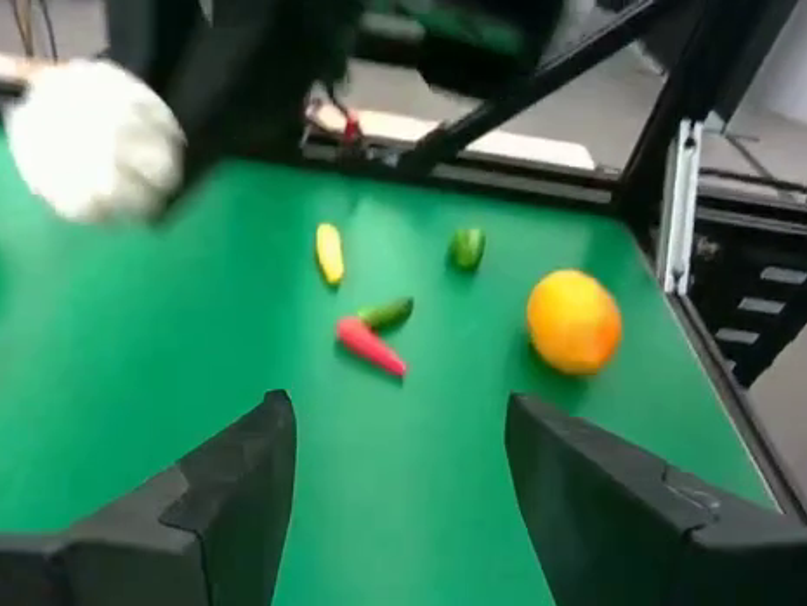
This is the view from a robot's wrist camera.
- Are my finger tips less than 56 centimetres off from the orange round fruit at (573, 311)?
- Yes
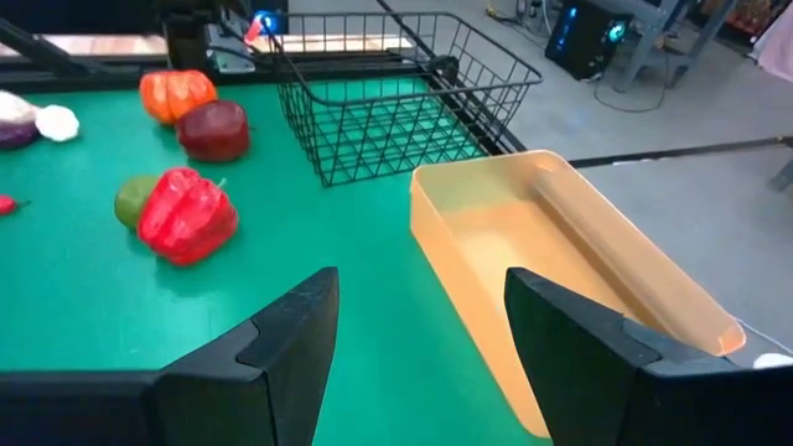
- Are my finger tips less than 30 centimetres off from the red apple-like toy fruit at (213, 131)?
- No
